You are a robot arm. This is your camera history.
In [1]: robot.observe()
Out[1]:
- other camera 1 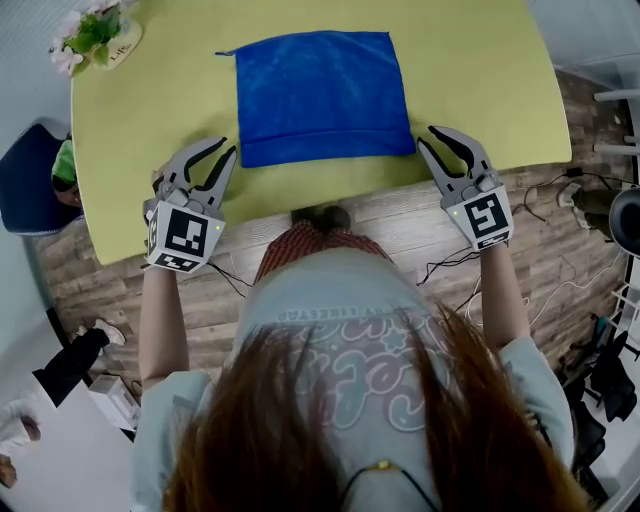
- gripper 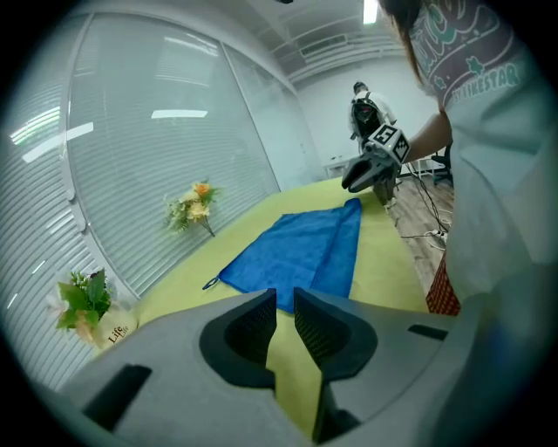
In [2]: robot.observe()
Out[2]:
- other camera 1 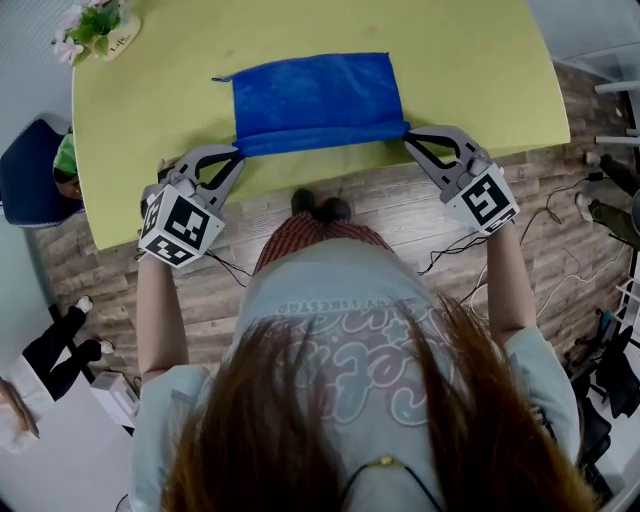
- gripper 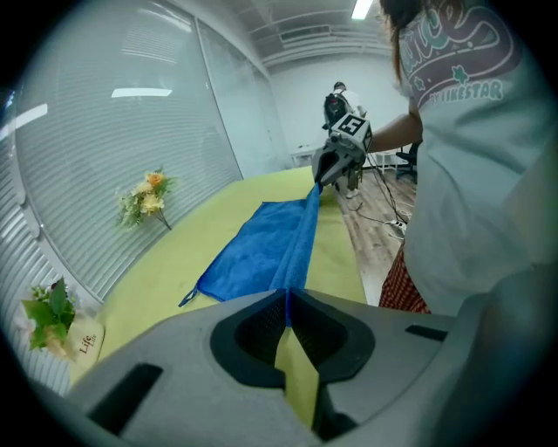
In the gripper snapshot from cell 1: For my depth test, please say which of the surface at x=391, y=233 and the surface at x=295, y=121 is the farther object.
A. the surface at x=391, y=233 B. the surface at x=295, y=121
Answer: B
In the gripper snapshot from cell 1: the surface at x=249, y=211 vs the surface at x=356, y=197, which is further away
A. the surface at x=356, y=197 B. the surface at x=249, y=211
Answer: B
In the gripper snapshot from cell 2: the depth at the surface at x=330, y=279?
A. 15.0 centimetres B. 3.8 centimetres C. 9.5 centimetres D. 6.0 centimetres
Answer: A
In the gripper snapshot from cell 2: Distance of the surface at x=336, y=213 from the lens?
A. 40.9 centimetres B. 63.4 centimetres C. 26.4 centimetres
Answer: C
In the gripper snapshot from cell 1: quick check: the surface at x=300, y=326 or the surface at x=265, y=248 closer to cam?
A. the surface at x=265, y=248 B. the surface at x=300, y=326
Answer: B
